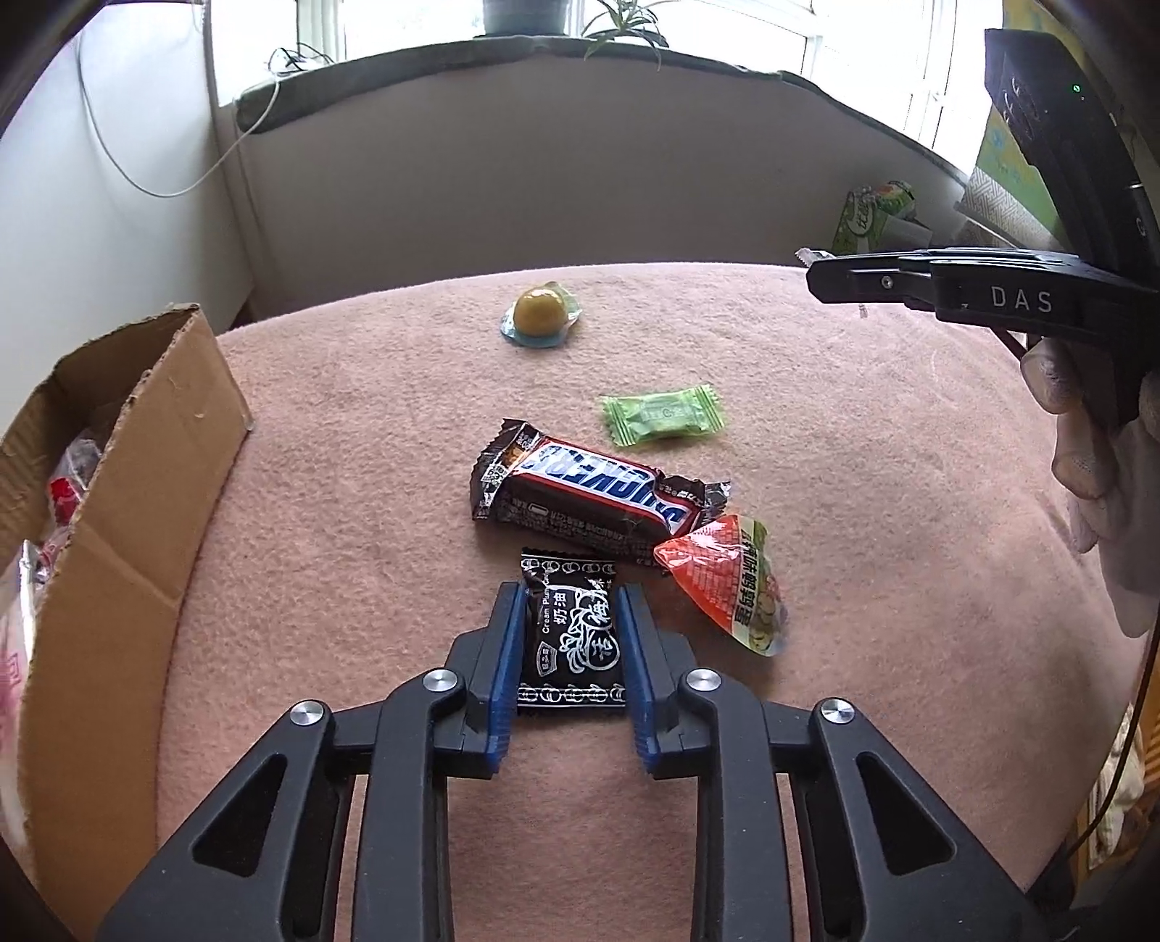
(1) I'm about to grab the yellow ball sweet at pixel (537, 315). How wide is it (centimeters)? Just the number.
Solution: 2.5
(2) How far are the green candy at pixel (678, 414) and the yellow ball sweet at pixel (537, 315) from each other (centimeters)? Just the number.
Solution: 8.1
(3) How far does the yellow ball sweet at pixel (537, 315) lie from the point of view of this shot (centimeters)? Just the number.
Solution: 19.6
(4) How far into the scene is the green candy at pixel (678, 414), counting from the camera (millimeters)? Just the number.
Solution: 171
